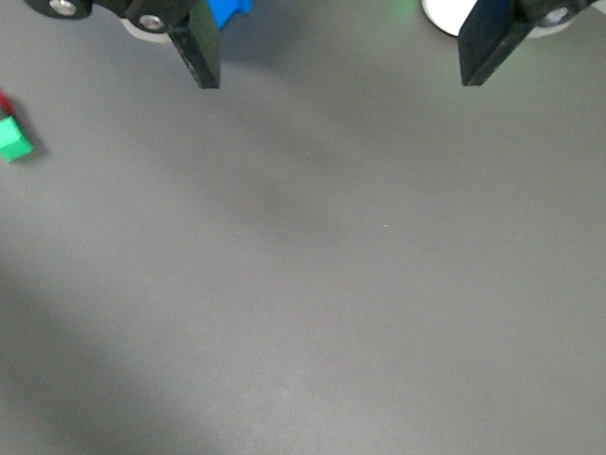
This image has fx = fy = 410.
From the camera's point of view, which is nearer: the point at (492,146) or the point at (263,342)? point at (263,342)
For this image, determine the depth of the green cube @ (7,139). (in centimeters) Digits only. 56.1
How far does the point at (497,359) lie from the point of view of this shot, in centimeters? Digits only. 56.3
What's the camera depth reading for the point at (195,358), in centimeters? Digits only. 52.7
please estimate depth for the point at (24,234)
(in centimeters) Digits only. 54.8
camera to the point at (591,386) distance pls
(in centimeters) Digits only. 56.5
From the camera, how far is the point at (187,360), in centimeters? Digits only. 52.6
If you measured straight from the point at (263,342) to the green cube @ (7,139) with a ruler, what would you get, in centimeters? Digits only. 44.4
